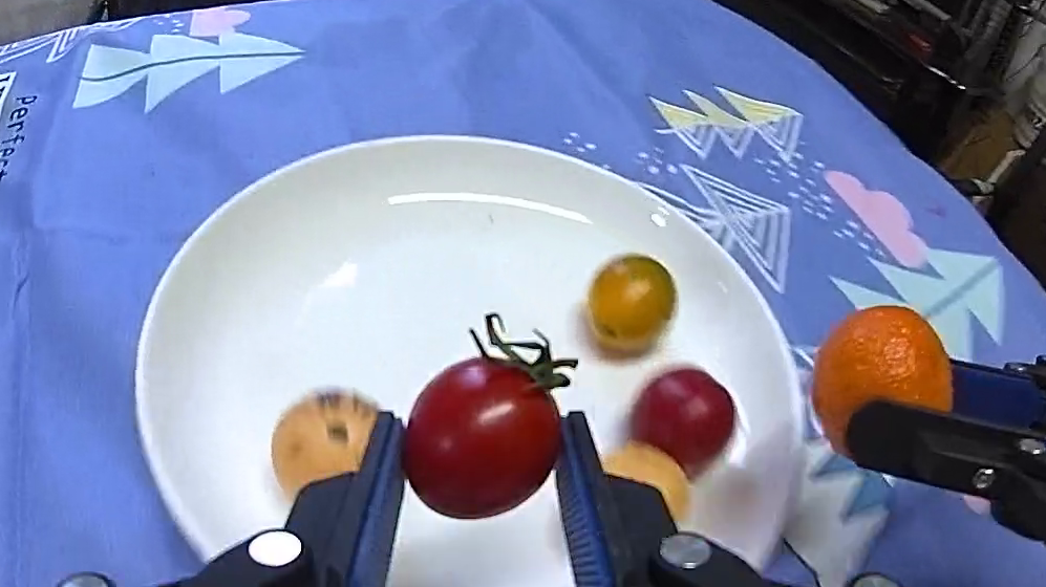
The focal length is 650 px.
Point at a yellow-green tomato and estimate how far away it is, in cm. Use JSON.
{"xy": [631, 302], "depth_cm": 25.7}
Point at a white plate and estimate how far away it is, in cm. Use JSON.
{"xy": [374, 249], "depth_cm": 29.6}
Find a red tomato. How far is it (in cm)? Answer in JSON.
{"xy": [478, 438], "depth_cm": 10.7}
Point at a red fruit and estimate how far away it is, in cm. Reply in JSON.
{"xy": [683, 414], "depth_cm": 21.1}
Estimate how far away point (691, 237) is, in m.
0.300
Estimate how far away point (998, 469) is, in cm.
10.3
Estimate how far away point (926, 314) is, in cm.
33.0
